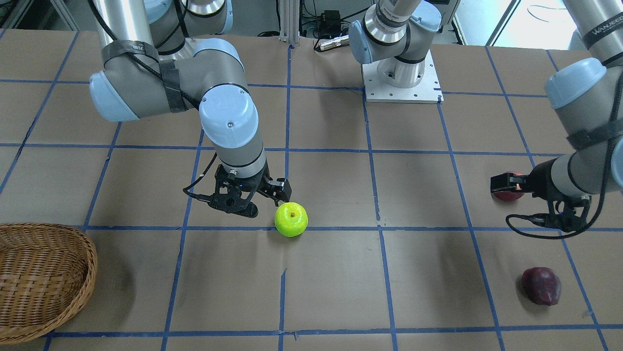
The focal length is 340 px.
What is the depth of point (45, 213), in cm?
83.9
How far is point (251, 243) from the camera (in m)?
0.831
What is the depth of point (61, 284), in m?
0.744
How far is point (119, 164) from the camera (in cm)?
92.4
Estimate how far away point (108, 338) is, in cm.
71.3
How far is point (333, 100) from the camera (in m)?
1.074
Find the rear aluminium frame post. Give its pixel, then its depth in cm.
(289, 33), 116.0 cm
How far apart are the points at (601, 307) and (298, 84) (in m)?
0.992
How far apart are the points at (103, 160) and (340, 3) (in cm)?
202.8
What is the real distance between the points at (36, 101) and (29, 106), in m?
0.023
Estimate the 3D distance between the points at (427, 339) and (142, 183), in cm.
79.4
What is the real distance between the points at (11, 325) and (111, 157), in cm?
43.6
